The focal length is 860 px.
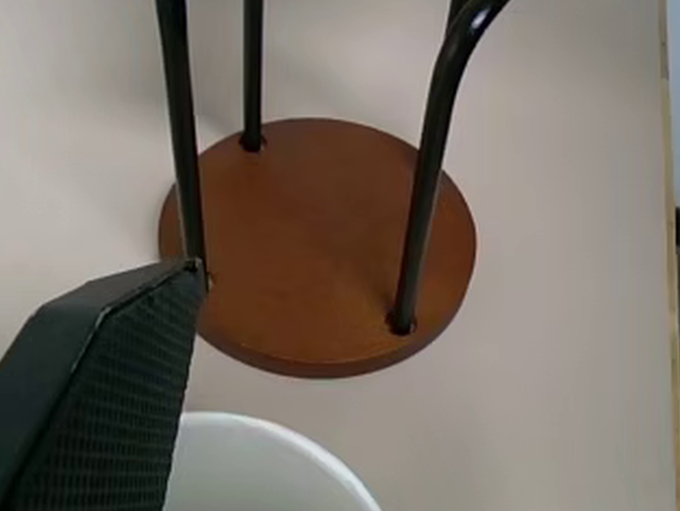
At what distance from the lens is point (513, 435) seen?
0.843 feet

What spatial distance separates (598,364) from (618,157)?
0.096 metres

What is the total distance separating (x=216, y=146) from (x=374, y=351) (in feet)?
0.321

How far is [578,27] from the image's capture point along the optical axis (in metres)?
0.377

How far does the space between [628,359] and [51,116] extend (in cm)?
22.1

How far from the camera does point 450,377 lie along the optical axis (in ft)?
0.874

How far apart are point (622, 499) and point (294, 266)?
122 mm

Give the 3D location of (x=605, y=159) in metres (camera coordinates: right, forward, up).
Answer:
(0.104, 0.328, 0.037)

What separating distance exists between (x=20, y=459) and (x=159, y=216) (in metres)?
0.232

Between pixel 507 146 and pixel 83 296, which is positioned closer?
pixel 83 296

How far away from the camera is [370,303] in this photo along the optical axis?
0.882 ft

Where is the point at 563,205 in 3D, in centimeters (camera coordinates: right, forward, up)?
(8.3, 31.2, 1.8)

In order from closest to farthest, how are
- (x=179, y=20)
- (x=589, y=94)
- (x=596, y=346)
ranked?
(x=179, y=20) → (x=596, y=346) → (x=589, y=94)

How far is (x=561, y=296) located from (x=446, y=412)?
0.198 ft

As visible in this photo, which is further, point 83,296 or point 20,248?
point 20,248

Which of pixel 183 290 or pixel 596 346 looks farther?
pixel 596 346

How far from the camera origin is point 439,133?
0.207 m

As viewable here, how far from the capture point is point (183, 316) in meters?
0.099

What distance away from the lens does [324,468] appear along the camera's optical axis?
0.156 m

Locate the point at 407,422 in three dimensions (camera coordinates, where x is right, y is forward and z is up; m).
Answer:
(0.020, 0.257, -0.050)

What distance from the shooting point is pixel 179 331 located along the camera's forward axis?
97mm

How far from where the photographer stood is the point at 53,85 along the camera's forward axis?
0.328 meters

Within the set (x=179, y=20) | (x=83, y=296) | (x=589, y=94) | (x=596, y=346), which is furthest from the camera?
(x=589, y=94)
